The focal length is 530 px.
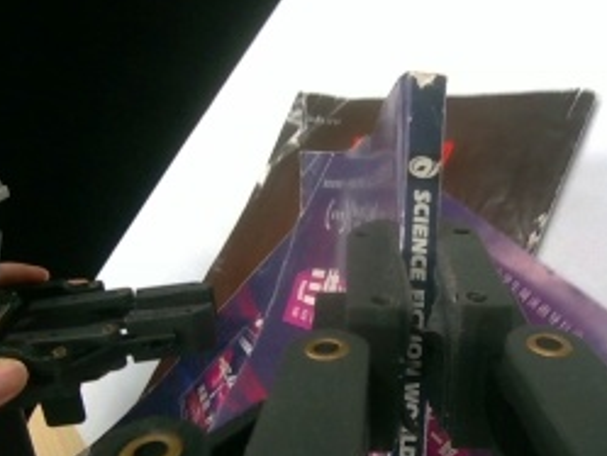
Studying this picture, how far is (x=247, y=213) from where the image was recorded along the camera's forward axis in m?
0.36

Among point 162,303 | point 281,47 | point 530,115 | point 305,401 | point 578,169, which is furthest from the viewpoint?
point 281,47

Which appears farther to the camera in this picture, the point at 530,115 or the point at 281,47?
the point at 281,47

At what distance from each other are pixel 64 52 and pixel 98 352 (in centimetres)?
104.5

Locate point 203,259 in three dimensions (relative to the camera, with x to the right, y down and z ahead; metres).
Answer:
(-0.068, 0.022, 0.381)

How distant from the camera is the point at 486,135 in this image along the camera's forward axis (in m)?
0.25

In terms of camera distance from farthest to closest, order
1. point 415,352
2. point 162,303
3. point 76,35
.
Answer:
point 76,35 > point 162,303 > point 415,352

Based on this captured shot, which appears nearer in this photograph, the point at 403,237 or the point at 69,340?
the point at 403,237

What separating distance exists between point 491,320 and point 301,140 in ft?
0.97

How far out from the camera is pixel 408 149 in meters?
0.09

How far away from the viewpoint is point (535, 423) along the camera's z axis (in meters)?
0.06

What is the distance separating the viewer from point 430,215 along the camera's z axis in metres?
0.09

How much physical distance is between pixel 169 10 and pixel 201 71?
147 millimetres

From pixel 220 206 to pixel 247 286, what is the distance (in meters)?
0.11

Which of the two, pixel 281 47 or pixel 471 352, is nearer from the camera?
pixel 471 352

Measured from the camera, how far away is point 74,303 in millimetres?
278

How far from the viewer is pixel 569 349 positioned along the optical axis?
6.7 centimetres

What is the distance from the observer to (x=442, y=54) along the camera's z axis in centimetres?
31.9

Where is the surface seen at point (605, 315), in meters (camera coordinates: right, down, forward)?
(0.099, 0.029, 0.164)

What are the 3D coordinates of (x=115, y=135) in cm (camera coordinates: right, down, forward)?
(-40.0, -20.0, 119.0)

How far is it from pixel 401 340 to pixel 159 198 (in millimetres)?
431

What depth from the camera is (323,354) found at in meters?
0.07

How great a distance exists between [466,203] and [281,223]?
12.8 cm
